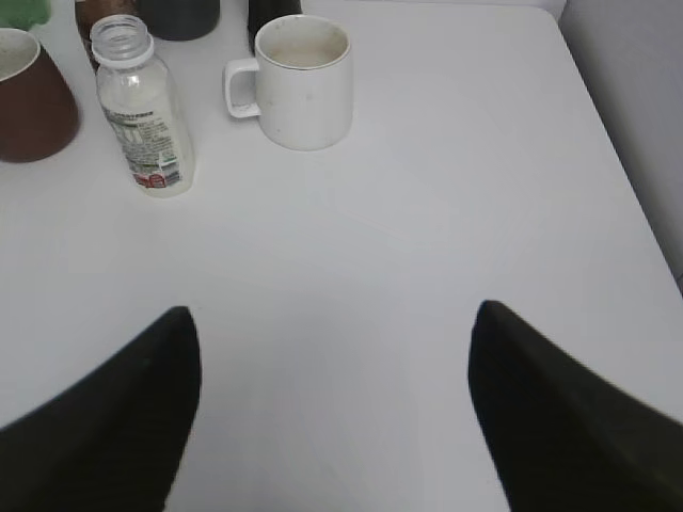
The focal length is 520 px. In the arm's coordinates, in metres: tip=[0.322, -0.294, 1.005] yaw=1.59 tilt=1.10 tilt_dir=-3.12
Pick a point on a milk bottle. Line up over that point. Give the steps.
Milk bottle: at (142, 106)
Spot straight below the gripper: below the image
Gap right in the image ≈ -0.131 m
Gap up in the image ≈ 0.247 m
Image right, in the arm's axes = (cos(yaw), sin(yaw)) = (cos(1.59), sin(1.59)) = (-0.019, 1.000)
Image up, in the arm's axes = (-sin(yaw), cos(yaw)) = (-1.000, -0.019)
Move = gap right × image right + gap up × image up = -0.131 × (-0.019, 1.000) + 0.247 × (-1.000, -0.019) = (-0.245, -0.136) m
Goal = tip + move = (0.322, -0.294) + (-0.245, -0.136) = (0.077, -0.430) m
Distance to move = √((-0.245)² + (-0.136)²) = 0.280 m
Lined up to begin with (within 0.02 m)? 0.280 ≥ 0.02, so no
